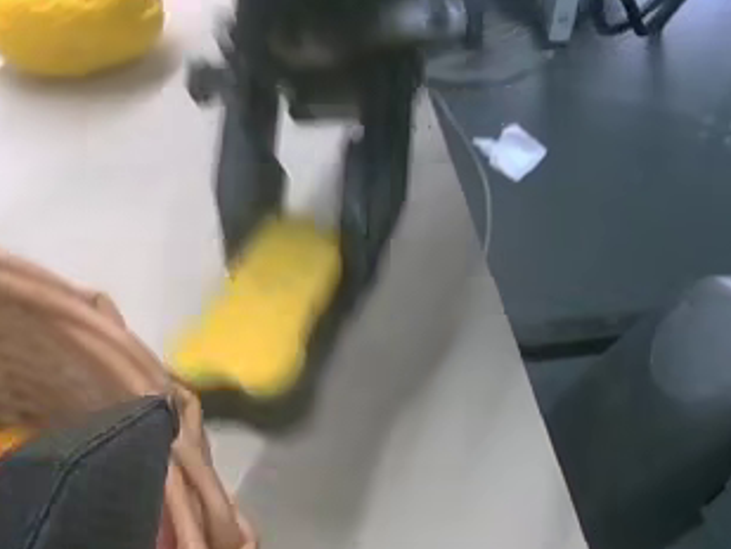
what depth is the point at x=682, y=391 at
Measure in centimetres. 40.6
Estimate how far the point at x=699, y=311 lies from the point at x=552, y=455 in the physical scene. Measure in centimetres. 14.8
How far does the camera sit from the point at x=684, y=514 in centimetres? 44.8
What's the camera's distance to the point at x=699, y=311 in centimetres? 41.2
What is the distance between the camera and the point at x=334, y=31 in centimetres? 25.7
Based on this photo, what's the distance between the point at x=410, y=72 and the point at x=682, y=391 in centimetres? 21.3
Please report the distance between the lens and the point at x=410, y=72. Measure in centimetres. 27.5
